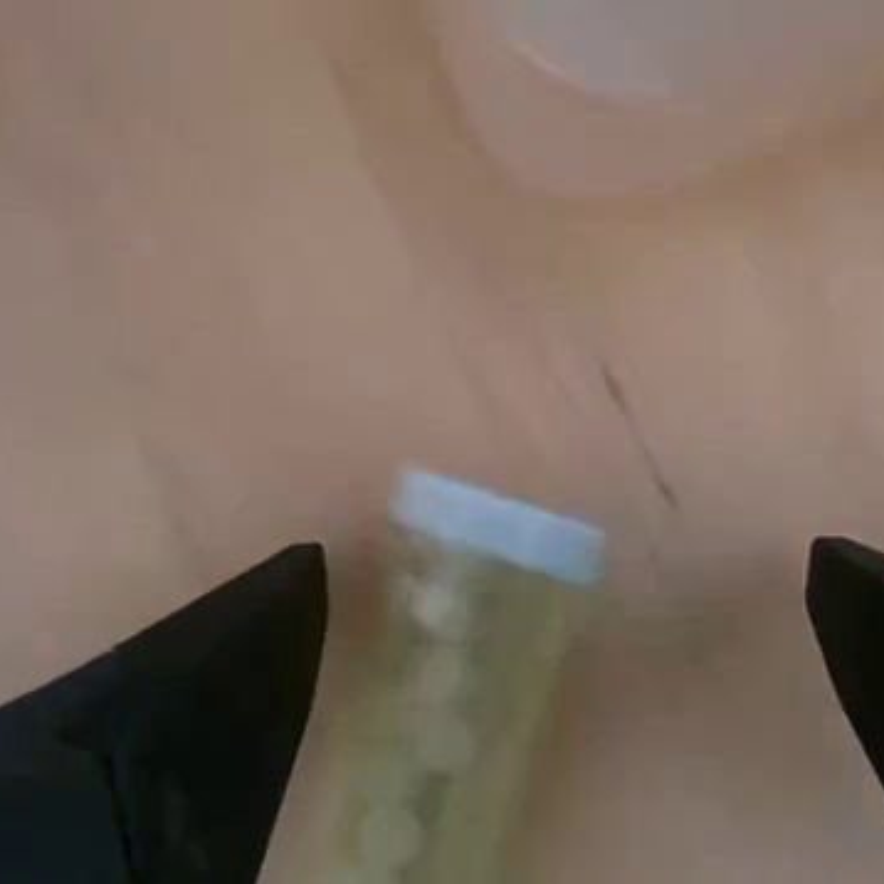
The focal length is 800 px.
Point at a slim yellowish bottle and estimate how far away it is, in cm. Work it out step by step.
Pixel: (455, 680)
Endpoints: (362, 676), (541, 723)
Apparent size = √((541 - 362)² + (723 - 676)²) = 185 px
Actual size ≈ 2.6 cm
Depth = focal length × actual size / apparent size = 800 × 2.6 / 185 = 11.2 cm
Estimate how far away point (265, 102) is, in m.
0.118
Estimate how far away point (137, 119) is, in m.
0.116
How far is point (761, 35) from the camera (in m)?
0.121
